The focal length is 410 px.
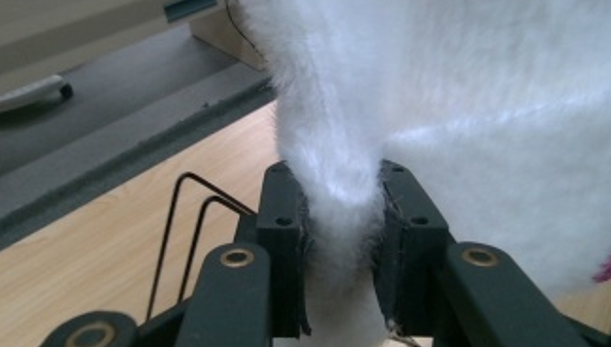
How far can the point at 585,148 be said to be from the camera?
14.3 centimetres

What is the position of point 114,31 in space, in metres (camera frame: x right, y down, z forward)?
(-0.622, -0.462, 1.299)

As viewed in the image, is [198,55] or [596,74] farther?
[198,55]

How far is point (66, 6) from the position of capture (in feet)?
3.835

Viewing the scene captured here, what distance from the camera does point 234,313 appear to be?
0.057 m

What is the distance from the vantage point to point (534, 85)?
128 millimetres

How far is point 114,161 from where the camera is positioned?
141.1 cm

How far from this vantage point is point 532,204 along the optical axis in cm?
15.6

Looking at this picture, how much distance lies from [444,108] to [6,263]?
45.5 centimetres

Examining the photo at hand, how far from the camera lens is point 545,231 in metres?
0.164

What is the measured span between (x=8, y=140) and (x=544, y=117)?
72.37 inches

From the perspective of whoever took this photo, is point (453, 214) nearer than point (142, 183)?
Yes

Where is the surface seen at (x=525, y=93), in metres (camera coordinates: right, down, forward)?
(0.068, -0.025, 0.129)

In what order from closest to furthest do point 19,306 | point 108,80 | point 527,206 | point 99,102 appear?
1. point 527,206
2. point 19,306
3. point 99,102
4. point 108,80

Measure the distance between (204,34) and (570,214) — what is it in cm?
204.5

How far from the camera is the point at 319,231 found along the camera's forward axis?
9.5 centimetres

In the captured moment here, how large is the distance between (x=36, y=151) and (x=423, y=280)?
5.617 ft

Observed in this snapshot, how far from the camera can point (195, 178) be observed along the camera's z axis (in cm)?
47.9

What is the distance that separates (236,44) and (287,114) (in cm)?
185.4

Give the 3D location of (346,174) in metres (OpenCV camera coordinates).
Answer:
(0.009, 0.000, 0.097)

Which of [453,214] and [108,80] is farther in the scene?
[108,80]

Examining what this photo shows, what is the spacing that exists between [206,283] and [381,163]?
0.212ft

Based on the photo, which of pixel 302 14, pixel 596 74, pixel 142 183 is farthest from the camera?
pixel 142 183
